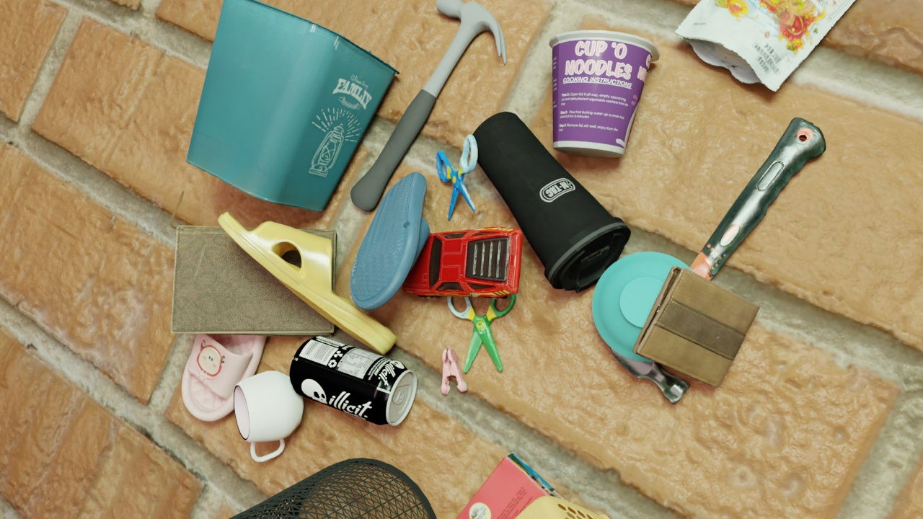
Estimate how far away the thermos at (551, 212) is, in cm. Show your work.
Edges: (473, 133), (608, 267)
True span across the line of sight ≈ 22.2 cm
Span in the image = √((608 − 473)² + (267 − 133)²) = 190 px
Focal length ≈ 660 px
Distance = focal length × true span ÷ span in the image = 660 × 22.2 ÷ 190 = 77.1 cm
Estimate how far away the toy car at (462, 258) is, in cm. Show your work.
Edges: (403, 281), (519, 283)
True span across the line of sight ≈ 13.9 cm
Span in the image = √((519 − 403)² + (283 − 281)²) = 116 px
Distance = focal length × true span ÷ span in the image = 660 × 13.9 ÷ 116 = 79.1 cm
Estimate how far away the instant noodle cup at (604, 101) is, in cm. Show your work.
Edges: (604, 30), (604, 157)
True span across the line of sight ≈ 14.8 cm
Span in the image = 157 − 30 = 127 px
Distance = focal length × true span ÷ span in the image = 660 × 14.8 ÷ 127 = 76.9 cm
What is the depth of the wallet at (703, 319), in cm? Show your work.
Edges: (717, 285), (676, 371)
True span across the line of sight ≈ 9.7 cm
Span in the image = √((717 − 676)² + (371 − 285)²) = 95 px
Distance = focal length × true span ÷ span in the image = 660 × 9.7 ÷ 95 = 67.4 cm
